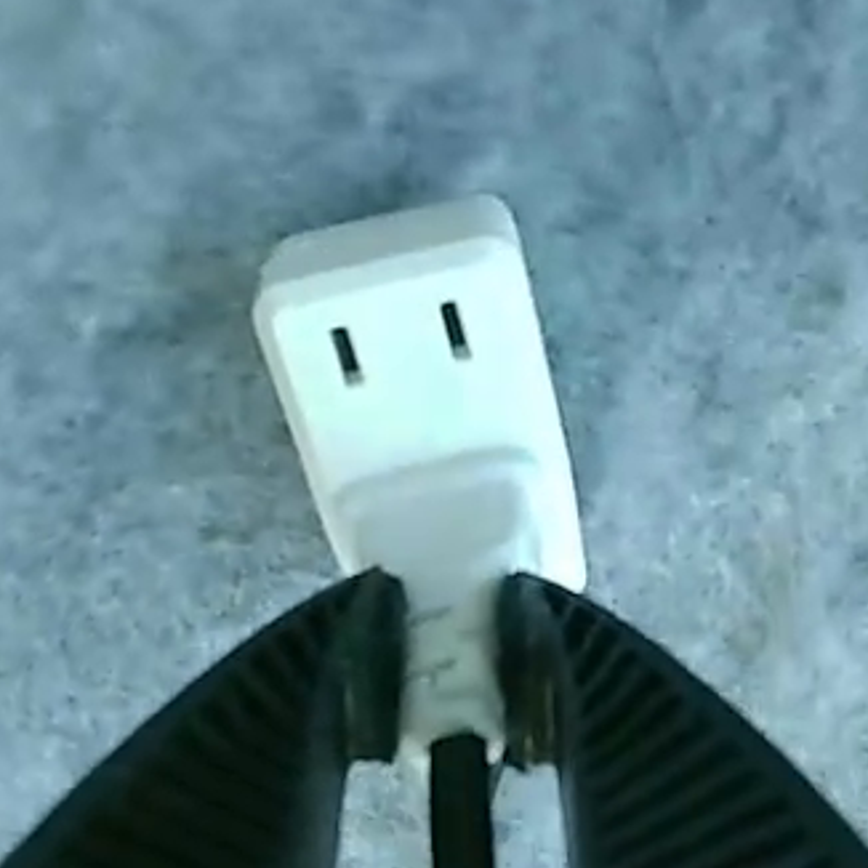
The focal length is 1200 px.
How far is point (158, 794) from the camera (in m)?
0.092
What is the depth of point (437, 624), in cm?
12.2
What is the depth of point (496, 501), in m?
0.128
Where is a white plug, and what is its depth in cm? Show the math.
Position in the image: (395, 318)
Edges: (321, 511), (568, 453)
Apparent size = √((568 − 321)² + (511 − 453)²) = 254 px
Physical size ≈ 2.8 cm
Distance = focal length × physical size ÷ apparent size = 1200 × 2.8 ÷ 254 = 13.2 cm
